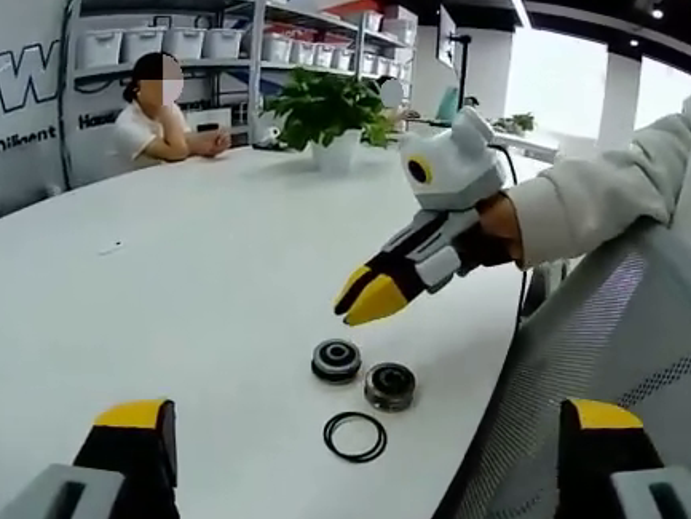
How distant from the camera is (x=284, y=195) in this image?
0.757 metres

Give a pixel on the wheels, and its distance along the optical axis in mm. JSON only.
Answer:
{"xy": [337, 360], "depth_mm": 284}

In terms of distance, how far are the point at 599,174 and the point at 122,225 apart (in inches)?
30.37

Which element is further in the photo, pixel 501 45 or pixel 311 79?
pixel 501 45

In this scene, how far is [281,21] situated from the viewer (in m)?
2.787

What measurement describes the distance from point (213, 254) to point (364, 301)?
12.50 inches

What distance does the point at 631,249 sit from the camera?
0.761 ft

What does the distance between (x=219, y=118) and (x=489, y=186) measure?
2776mm

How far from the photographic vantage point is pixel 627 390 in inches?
5.72

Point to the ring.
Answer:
(355,436)

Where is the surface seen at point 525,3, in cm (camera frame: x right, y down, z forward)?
(246.3, -367.9, 326.1)

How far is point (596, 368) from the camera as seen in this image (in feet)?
0.638

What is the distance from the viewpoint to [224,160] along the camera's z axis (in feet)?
3.679

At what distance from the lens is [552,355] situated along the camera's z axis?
10.51 inches

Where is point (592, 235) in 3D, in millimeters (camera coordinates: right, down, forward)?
(230, -22, 253)

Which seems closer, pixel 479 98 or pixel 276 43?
pixel 276 43

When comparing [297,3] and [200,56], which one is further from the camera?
[297,3]

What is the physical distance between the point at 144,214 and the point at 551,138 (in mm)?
5697

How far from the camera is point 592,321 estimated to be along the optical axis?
0.237 metres
